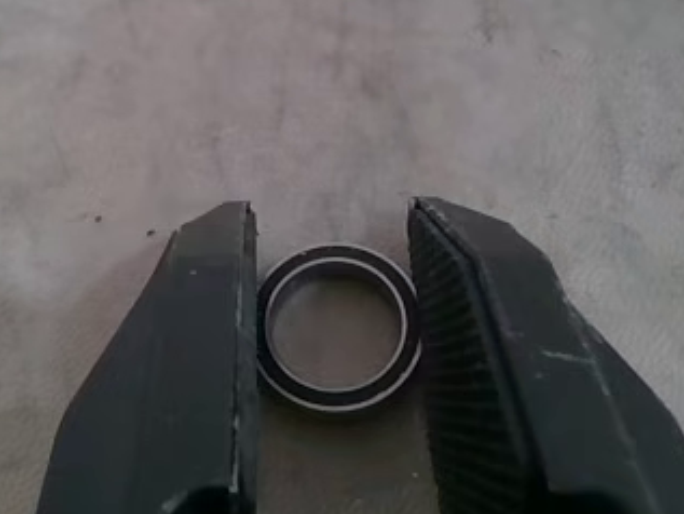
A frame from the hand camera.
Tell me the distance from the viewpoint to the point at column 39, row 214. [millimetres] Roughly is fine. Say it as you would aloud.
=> One hundred eleven millimetres
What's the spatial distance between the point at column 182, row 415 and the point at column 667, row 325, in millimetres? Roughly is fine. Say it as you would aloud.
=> Sixty-six millimetres
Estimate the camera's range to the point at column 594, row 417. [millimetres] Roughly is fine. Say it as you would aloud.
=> Sixty-eight millimetres
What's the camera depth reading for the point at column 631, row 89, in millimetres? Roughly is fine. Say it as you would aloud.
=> One hundred twenty-four millimetres
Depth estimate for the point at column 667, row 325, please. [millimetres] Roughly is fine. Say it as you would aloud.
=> One hundred eight millimetres
